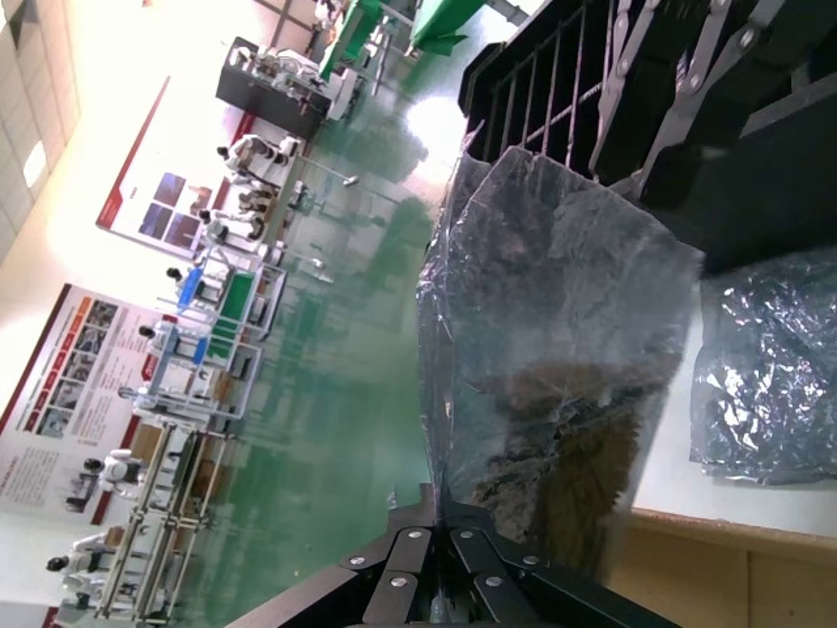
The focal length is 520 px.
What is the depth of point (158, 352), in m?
5.991
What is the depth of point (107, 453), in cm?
641.4
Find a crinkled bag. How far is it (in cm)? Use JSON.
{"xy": [772, 368], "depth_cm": 35.8}
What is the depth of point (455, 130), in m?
3.324
